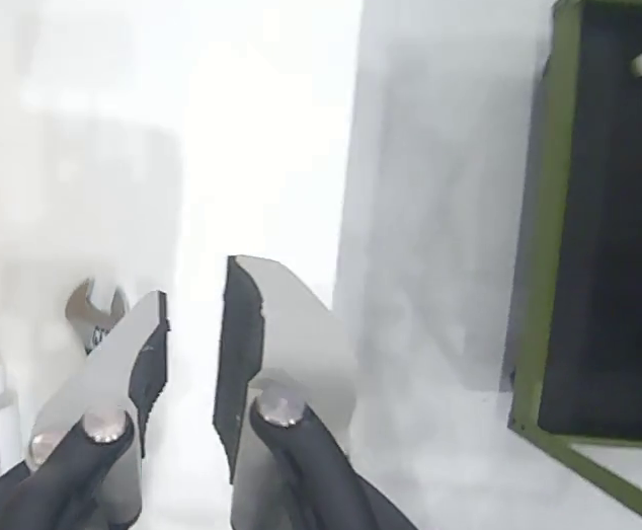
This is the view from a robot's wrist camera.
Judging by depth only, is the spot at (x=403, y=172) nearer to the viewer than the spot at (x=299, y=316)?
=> no
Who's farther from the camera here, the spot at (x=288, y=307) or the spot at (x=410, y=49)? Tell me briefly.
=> The spot at (x=410, y=49), by depth.
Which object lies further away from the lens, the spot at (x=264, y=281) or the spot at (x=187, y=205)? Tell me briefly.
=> The farther one is the spot at (x=187, y=205).
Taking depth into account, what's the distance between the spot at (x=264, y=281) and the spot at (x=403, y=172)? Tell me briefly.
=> It's about 83.8 cm.
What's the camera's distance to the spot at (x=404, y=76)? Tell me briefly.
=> It's roughly 91.7 cm from the lens.
